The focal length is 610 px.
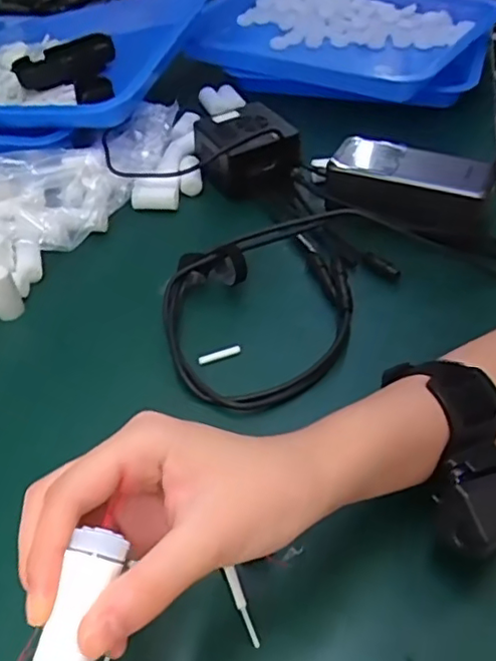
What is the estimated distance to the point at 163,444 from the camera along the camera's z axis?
233 millimetres

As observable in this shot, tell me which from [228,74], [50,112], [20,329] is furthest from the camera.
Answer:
[228,74]

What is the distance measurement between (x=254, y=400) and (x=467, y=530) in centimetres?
15.8

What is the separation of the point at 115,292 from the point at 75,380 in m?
0.092

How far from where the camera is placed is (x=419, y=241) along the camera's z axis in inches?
19.42

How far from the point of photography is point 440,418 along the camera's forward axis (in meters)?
0.301

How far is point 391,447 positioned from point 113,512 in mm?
130

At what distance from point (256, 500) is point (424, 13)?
2.409 ft

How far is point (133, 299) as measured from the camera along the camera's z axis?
1.780ft

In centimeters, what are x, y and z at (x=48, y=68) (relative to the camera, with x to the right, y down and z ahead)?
(-22.1, -28.9, 68.3)

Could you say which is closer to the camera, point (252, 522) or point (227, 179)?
point (252, 522)

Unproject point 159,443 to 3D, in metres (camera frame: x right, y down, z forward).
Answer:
(-0.034, 0.044, 0.233)

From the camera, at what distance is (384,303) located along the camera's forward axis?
19.03 inches

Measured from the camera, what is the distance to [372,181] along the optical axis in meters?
0.508

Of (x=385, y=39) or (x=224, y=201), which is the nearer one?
(x=224, y=201)

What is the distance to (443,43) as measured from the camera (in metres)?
0.735

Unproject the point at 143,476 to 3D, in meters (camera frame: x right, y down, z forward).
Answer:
(-0.040, 0.056, 0.231)

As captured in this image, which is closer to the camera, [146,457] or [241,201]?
[146,457]

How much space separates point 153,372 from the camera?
0.520m

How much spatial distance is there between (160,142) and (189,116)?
8.4cm

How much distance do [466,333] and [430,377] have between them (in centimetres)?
17.6

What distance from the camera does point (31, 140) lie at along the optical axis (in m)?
0.617

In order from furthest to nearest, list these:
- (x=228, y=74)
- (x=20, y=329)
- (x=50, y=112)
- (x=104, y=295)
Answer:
1. (x=228, y=74)
2. (x=50, y=112)
3. (x=104, y=295)
4. (x=20, y=329)
